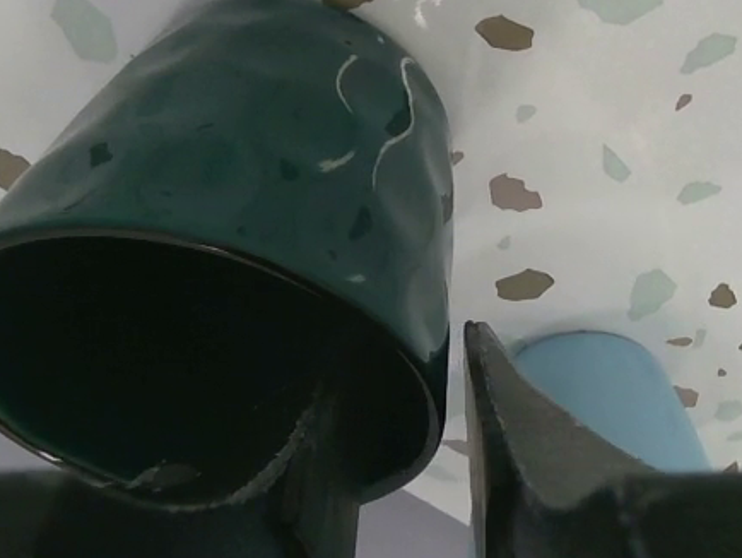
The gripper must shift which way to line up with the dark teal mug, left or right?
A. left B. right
A
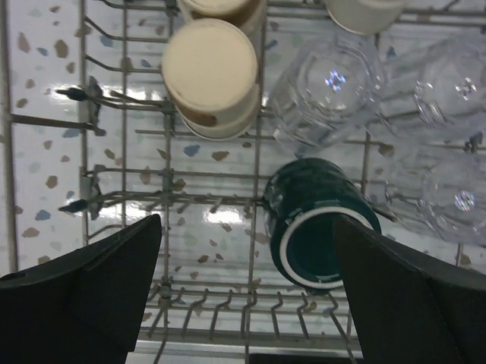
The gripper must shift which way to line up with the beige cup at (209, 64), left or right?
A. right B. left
B
